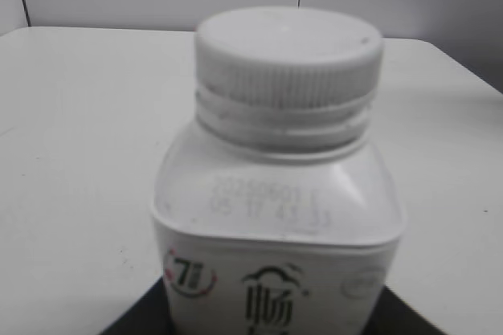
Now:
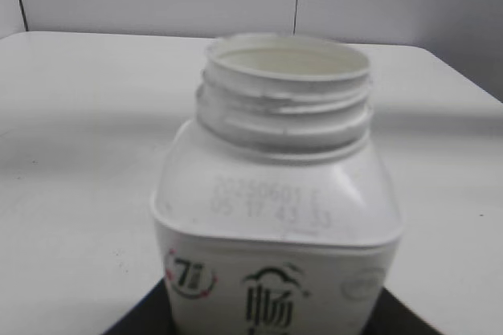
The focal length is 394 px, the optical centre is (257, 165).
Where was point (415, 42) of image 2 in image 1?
[419, 36]
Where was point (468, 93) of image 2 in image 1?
[472, 87]
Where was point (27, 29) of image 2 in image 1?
[29, 24]
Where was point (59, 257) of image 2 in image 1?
[63, 255]
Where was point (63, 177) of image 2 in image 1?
[66, 175]
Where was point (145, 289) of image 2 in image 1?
[148, 287]
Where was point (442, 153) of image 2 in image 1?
[445, 149]
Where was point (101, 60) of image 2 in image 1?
[103, 56]
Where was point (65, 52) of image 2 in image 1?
[67, 48]
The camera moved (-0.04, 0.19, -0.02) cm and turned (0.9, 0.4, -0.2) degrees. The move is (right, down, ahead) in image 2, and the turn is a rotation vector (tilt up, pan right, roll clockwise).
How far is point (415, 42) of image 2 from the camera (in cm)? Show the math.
Match in image 1: (419, 36)
Lens distortion: small
With the camera's turn undone = (419, 36) rotated by (-0.9, -0.4, 0.2) degrees = (415, 44)
Parallax in y = 44 - 42 = 2 px, too small to triangulate
Depth: about 55.7 cm
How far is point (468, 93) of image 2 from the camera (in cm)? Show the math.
Match in image 1: (472, 87)
Lens distortion: small
With the camera's turn undone = (472, 87) rotated by (-0.9, -0.4, 0.2) degrees = (468, 94)
Parallax in y = 94 - 93 = 1 px, too small to triangulate
Depth: about 41.8 cm
